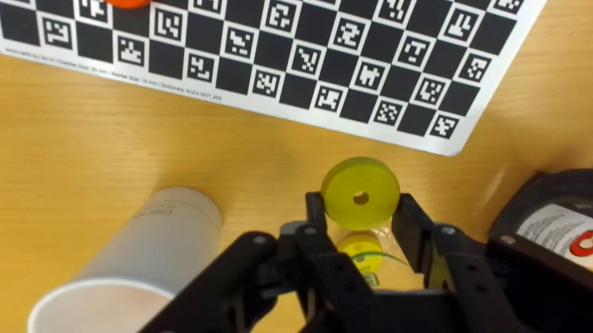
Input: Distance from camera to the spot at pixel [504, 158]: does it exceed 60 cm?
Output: nope
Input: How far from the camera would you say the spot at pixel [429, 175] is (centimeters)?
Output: 25.1
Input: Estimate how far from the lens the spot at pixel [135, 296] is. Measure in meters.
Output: 0.218
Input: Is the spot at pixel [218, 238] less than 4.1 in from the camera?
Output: nope
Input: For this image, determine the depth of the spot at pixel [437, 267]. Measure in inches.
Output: 4.4
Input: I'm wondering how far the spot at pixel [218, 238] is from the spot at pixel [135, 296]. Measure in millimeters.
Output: 62
